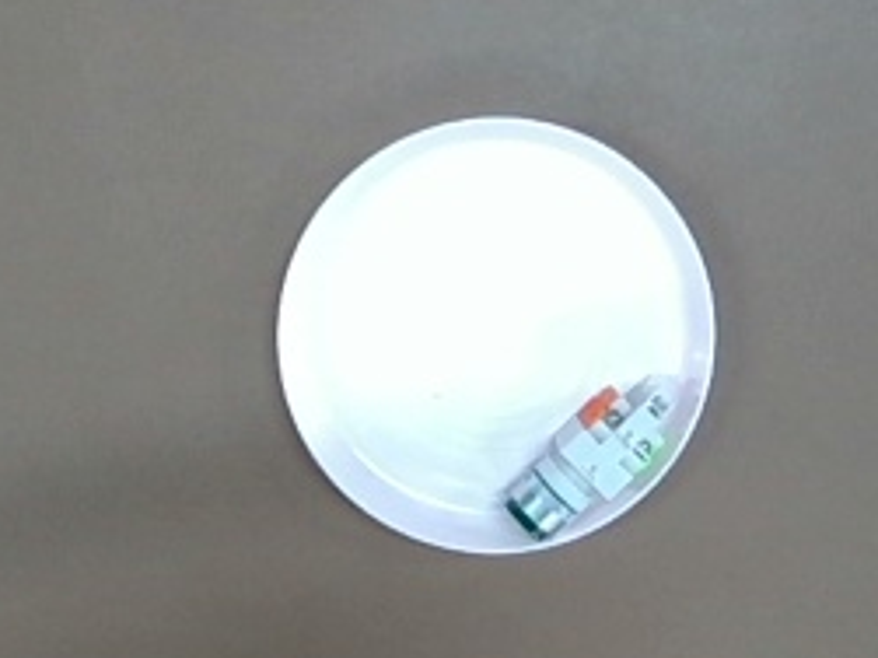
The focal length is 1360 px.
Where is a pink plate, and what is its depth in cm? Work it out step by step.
Position in the image: (463, 309)
Opposite edges: (278, 337), (715, 337)
Apparent size = 715 − 278 = 437 px
Real size ≈ 18.7 cm
Distance from the camera = focal length × real size ÷ apparent size = 1360 × 18.7 ÷ 437 = 58.2 cm
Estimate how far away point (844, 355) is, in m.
0.590
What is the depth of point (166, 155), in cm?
58.2
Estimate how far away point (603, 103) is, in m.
0.575
